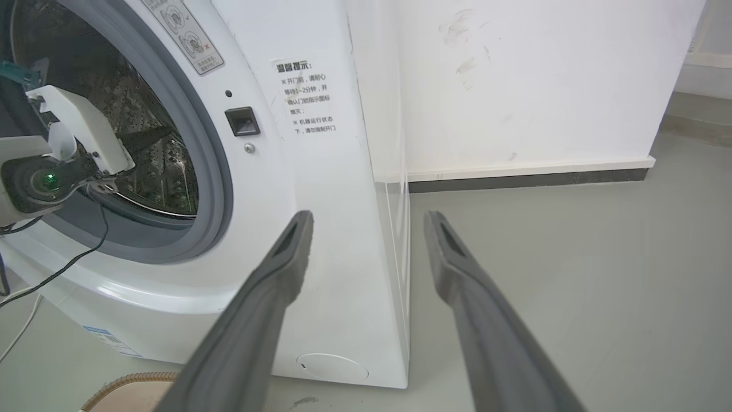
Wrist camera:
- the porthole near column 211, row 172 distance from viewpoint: 257 mm
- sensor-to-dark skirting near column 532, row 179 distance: 849 mm
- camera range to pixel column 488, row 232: 750 mm
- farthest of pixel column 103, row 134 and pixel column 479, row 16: pixel column 479, row 16
